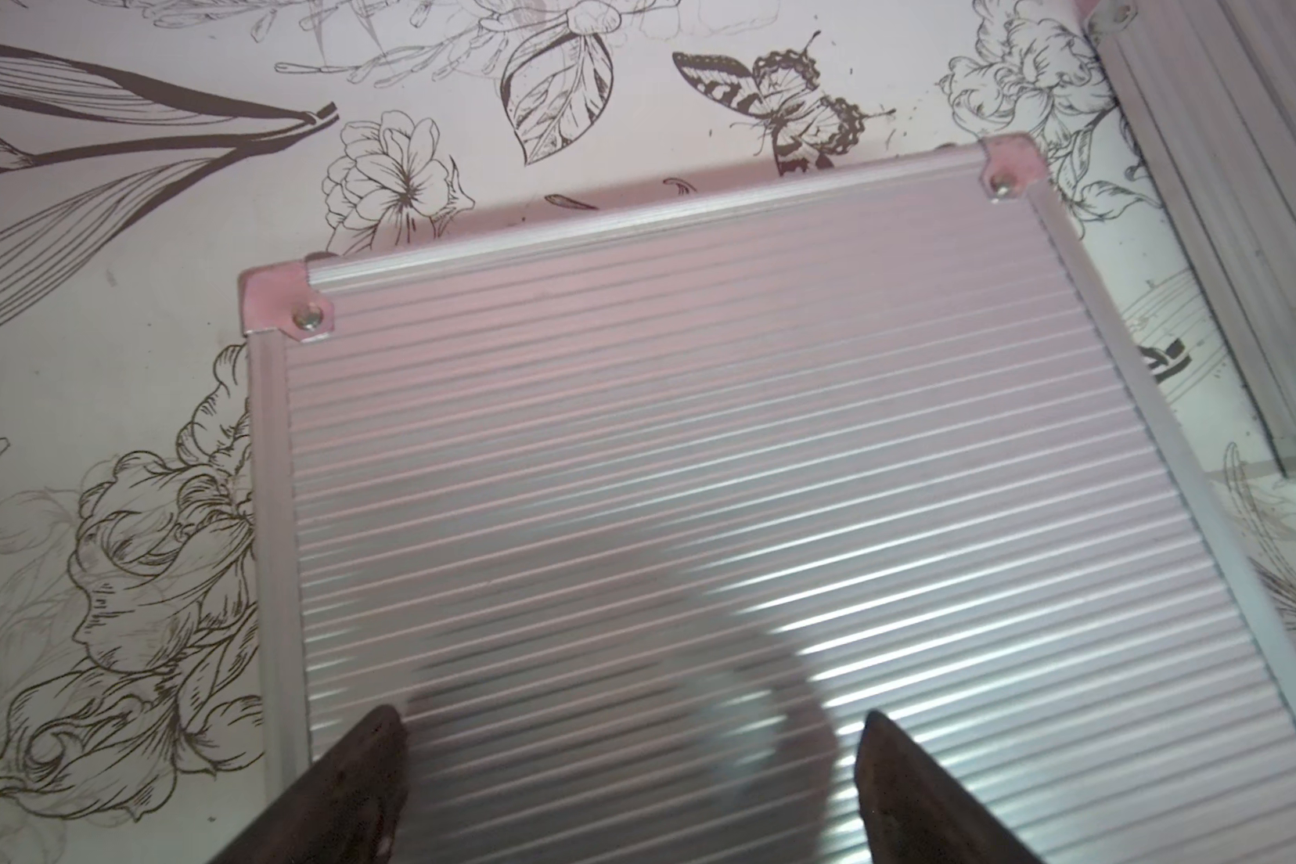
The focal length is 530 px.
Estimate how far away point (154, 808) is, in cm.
14.4
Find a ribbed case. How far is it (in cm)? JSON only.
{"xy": [713, 475], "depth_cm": 11.5}
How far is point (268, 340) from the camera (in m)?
0.12
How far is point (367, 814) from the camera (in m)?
0.08
